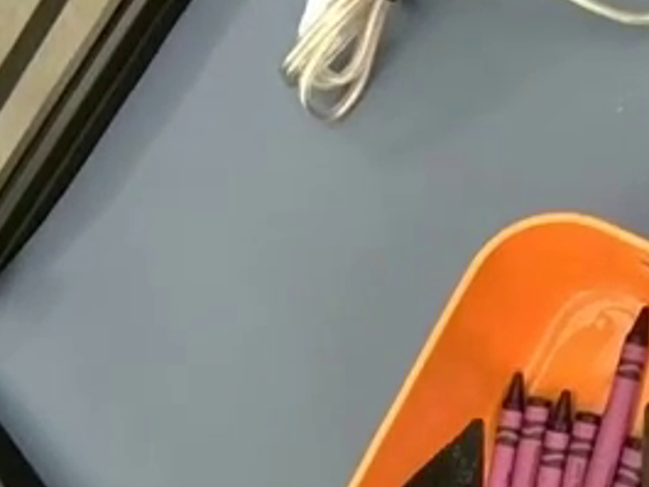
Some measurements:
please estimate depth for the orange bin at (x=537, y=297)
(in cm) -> 23.9
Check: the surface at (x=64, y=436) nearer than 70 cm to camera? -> yep
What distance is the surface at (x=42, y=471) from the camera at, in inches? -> 14.6
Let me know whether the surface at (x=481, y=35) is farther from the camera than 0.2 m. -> yep
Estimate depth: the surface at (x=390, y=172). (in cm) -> 30.3
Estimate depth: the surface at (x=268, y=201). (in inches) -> 13.0
